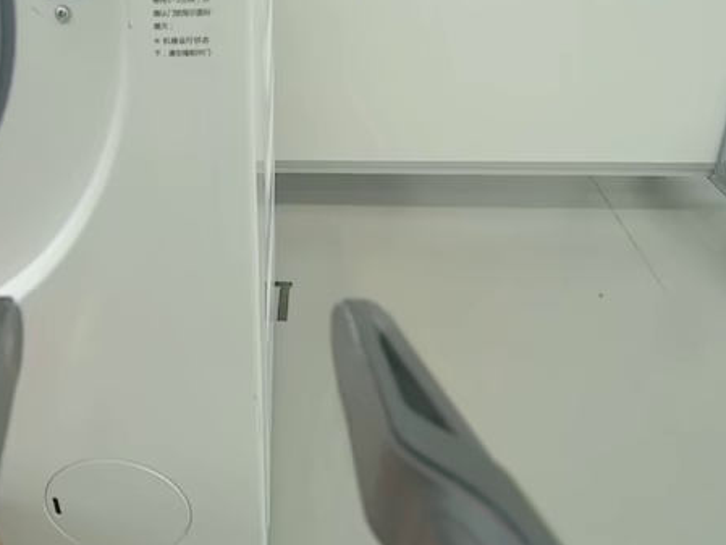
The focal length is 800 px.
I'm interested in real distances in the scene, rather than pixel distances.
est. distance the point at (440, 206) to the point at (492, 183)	11.6 cm.
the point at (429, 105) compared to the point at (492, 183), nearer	The point at (429, 105).
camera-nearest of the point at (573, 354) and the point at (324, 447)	The point at (324, 447).
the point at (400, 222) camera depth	121.3 cm.
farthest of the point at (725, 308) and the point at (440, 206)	The point at (440, 206).
